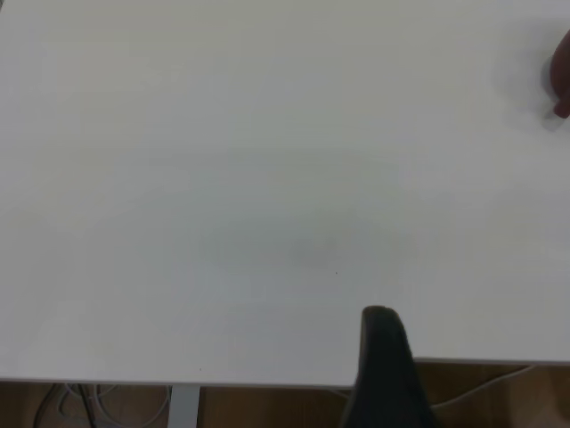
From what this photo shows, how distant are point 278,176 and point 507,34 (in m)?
0.303

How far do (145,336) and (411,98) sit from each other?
34.5cm

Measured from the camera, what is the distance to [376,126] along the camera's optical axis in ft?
1.789

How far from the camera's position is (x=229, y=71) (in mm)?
570

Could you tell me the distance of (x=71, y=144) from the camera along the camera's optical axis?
1.740 ft

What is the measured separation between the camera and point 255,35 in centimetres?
59.1

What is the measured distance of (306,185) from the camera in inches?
20.34

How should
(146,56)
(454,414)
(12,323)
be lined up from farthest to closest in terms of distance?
(454,414), (146,56), (12,323)

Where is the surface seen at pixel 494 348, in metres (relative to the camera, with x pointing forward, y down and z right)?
(0.457, 0.106, 0.169)

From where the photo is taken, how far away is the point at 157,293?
47.0cm

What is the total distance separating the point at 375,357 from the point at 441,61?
0.537 metres

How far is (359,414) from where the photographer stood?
0.085 meters

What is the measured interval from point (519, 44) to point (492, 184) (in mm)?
179

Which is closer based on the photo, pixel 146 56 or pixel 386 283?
pixel 386 283

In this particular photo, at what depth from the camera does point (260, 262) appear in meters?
0.483

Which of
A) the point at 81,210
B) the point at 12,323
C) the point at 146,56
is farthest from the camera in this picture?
the point at 146,56

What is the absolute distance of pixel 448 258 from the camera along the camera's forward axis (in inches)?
19.26

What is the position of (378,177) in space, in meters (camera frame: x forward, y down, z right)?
(0.521, -0.041, 0.083)

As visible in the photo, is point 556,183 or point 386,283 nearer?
point 386,283

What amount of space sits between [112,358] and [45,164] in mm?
200

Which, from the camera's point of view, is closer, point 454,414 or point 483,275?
point 483,275

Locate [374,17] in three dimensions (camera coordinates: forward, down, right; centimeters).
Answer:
(60.4, -22.4, 9.2)

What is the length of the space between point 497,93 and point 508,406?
85.3cm
